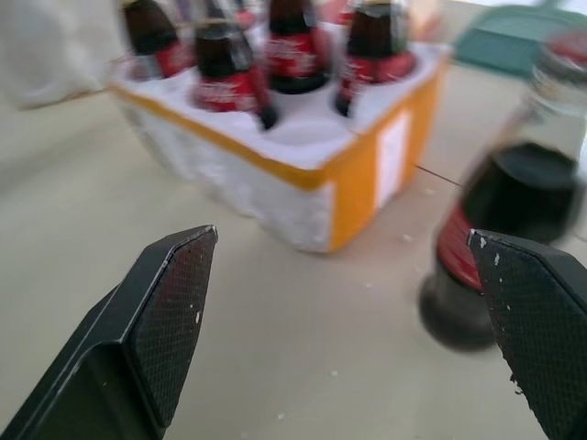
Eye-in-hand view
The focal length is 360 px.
The spot at [180, 119] and the spot at [554, 299]: which of them is farther from the lens?
Answer: the spot at [180, 119]
What's the as-the-crow-flies distance from the spot at [543, 280] to the spot at [554, 299]?
Answer: 0.4 cm
What distance is the spot at [280, 85] from the camera at?
Answer: 30.9 cm
Give me the depth of the spot at [414, 65].
Answer: 26.1 cm
The spot at [442, 310] or the spot at [520, 289], which one's closer?
Answer: the spot at [520, 289]
Let me know whether the spot at [543, 280] is farther from the camera than 10 cm. (Y/N)
Answer: N
So how far is the spot at [180, 119] from the spot at [414, 65]?
Answer: 17.5 cm
If you measured straight from the spot at [442, 310] to the spot at [280, 85] with a ruler, what would you get?
Answer: 21.8 cm
